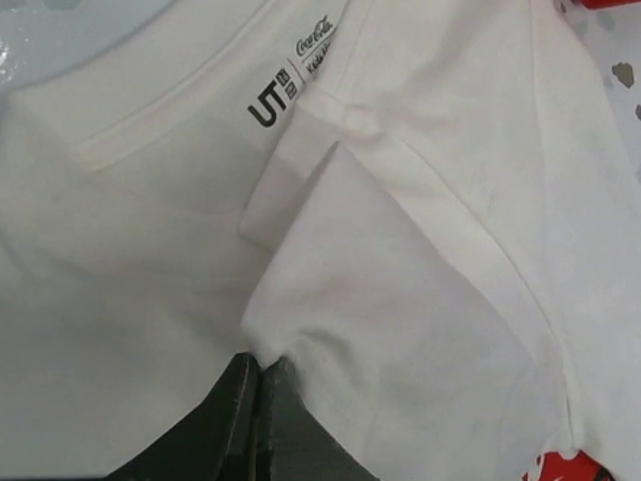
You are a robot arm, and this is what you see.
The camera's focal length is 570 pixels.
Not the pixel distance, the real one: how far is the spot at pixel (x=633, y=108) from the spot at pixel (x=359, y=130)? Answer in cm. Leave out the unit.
16.9
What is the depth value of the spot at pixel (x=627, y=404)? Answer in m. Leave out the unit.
0.334
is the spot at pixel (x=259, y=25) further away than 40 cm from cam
no
